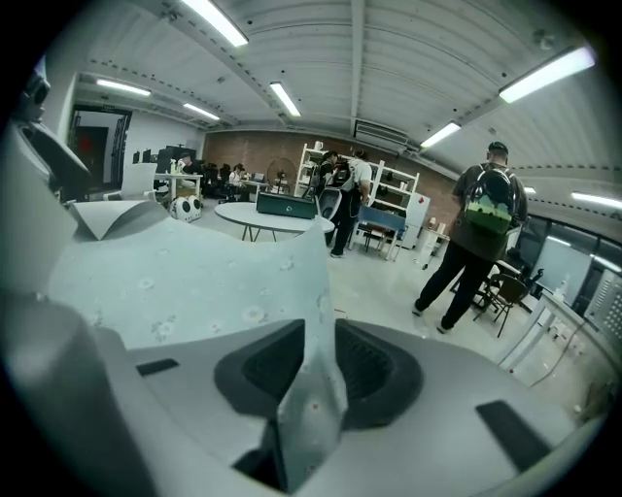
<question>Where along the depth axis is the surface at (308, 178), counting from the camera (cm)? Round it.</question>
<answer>371 cm</answer>
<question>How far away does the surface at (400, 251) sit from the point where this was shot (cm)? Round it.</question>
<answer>325 cm</answer>
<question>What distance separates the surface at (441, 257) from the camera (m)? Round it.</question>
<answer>3.68 m</answer>
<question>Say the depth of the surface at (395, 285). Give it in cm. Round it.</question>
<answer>169 cm</answer>
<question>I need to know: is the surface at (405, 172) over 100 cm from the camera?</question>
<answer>yes</answer>
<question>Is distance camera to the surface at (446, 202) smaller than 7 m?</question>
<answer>yes</answer>
